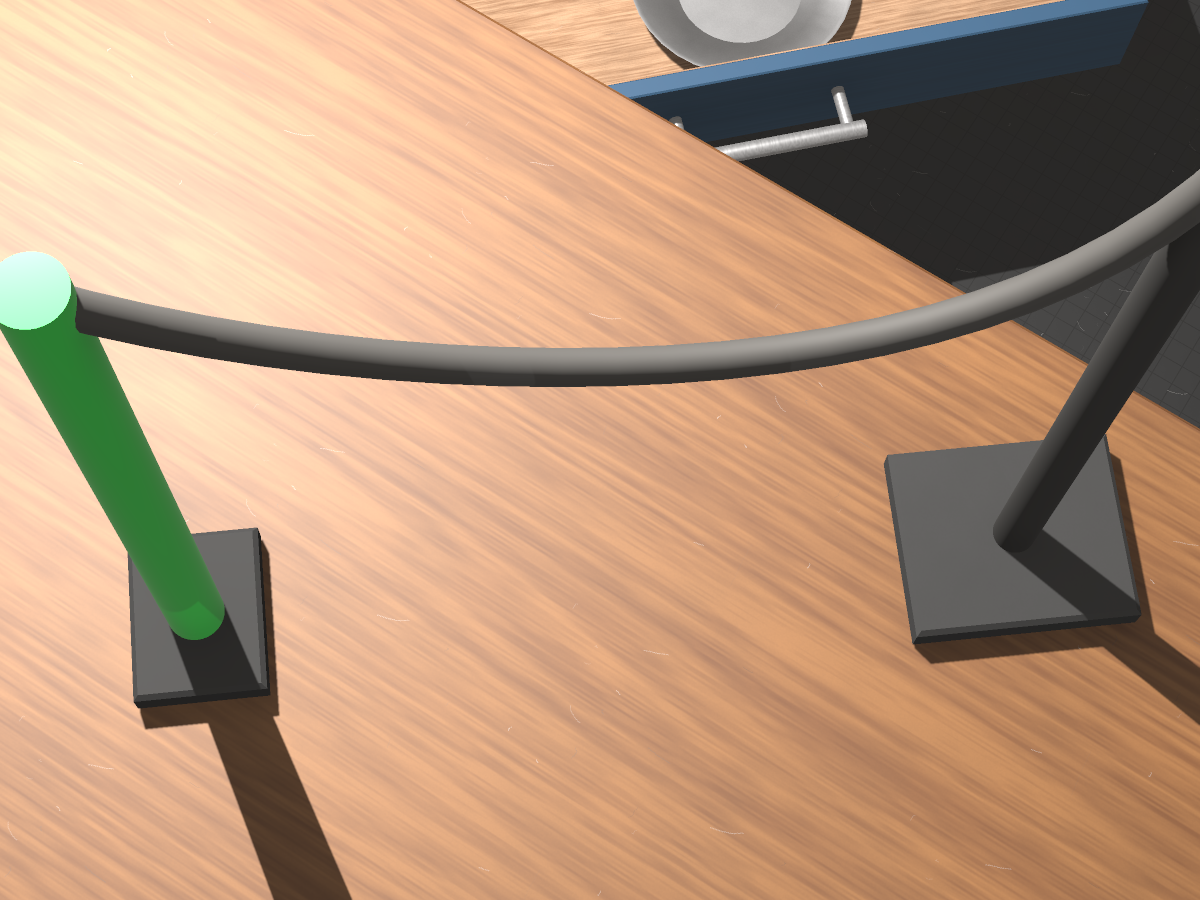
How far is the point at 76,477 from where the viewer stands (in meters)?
0.935

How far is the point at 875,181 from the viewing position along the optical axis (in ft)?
5.529

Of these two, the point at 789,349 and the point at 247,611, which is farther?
the point at 247,611

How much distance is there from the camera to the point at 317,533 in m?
0.929

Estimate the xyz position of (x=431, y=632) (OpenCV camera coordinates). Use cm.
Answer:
(-6.8, 7.3, 91.6)

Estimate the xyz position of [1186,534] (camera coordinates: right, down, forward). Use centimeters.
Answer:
(24.1, 3.5, 93.7)

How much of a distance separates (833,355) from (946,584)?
0.766ft

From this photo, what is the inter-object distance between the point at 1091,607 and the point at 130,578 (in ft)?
1.255

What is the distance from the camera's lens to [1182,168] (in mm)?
1695

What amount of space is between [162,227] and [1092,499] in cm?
40.6

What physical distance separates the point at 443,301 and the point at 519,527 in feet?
0.347

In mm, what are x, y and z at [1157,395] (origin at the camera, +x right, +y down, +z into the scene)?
(398, -39, 1632)

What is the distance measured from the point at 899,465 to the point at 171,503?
12.18 inches

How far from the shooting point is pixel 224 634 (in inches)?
35.36

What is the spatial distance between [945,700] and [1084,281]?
0.934 feet

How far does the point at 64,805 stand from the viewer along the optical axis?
0.889 meters

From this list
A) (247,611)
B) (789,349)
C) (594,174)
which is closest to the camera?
(789,349)

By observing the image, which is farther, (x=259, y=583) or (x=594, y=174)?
(x=594, y=174)

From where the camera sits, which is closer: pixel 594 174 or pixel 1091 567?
pixel 1091 567

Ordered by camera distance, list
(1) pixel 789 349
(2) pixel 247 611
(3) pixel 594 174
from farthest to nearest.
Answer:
(3) pixel 594 174 → (2) pixel 247 611 → (1) pixel 789 349

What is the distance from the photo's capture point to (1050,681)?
91.5cm

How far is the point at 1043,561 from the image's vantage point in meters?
0.916

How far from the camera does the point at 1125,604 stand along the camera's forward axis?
0.911m
